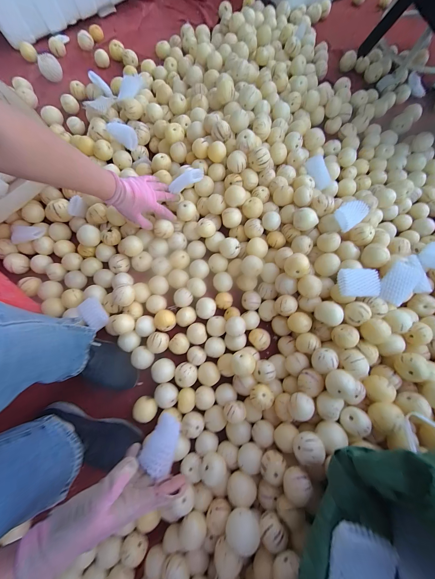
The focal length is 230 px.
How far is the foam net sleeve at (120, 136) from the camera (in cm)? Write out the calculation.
Edge pixels: (106, 124), (137, 147)
Physical span ~ 10.5 cm
Span in pixels = sqrt((137 - 106)**2 + (147 - 124)**2) = 39 px
Distance from the camera = focal length * physical span / span in pixels = 230 * 10.5 / 39 = 61.9 cm
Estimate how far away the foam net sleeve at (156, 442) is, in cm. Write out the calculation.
Edge pixels: (172, 414), (150, 477)
Physical span ~ 10.0 cm
Span in pixels = sqrt((172 - 150)**2 + (477 - 414)**2) = 67 px
Distance from the camera = focal length * physical span / span in pixels = 230 * 10.0 / 67 = 34.3 cm
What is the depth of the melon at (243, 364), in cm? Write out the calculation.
Edge pixels: (243, 349), (243, 376)
Physical span ~ 5.9 cm
Span in pixels = 376 - 349 = 27 px
Distance from the camera = focal length * physical span / span in pixels = 230 * 5.9 / 27 = 50.3 cm
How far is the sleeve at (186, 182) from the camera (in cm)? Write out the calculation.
Edge pixels: (168, 190), (203, 170)
Physical span ~ 9.5 cm
Span in pixels = sqrt((203 - 168)**2 + (190 - 170)**2) = 40 px
Distance from the camera = focal length * physical span / span in pixels = 230 * 9.5 / 40 = 54.6 cm
